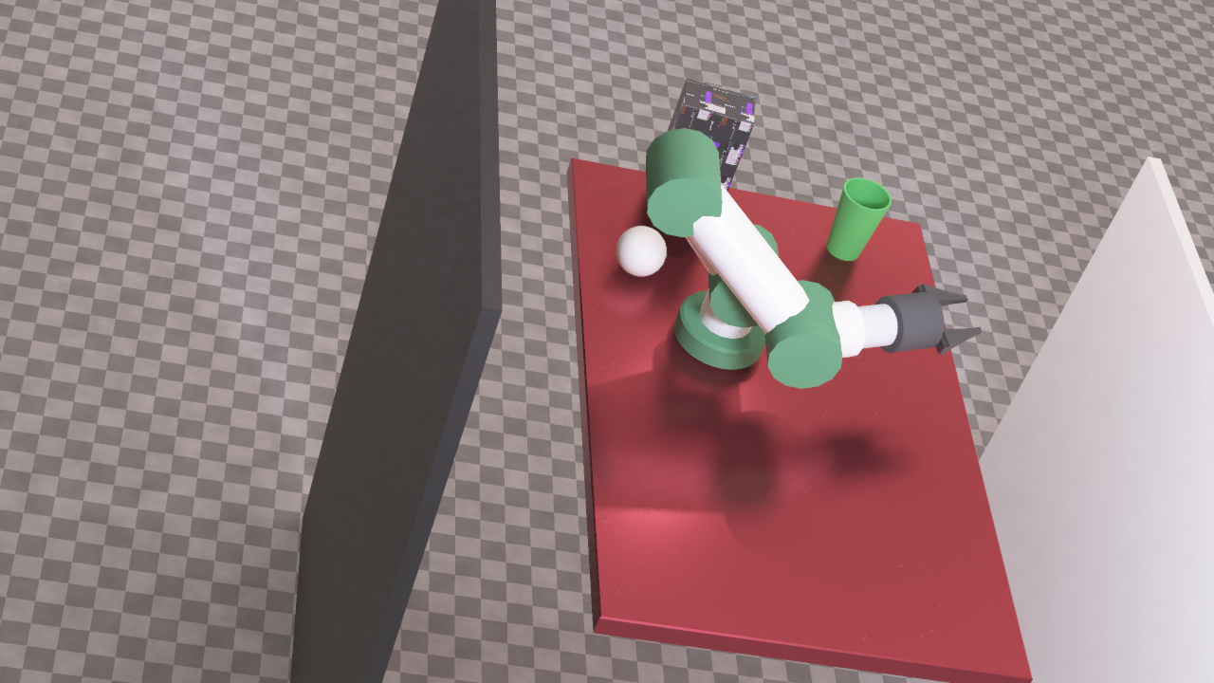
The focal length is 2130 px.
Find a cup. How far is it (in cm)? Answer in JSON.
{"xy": [856, 217], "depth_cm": 292.0}
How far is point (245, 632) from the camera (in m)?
3.268
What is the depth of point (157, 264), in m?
3.816
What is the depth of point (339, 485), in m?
3.011
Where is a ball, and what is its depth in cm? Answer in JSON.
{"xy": [641, 250], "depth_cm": 278.1}
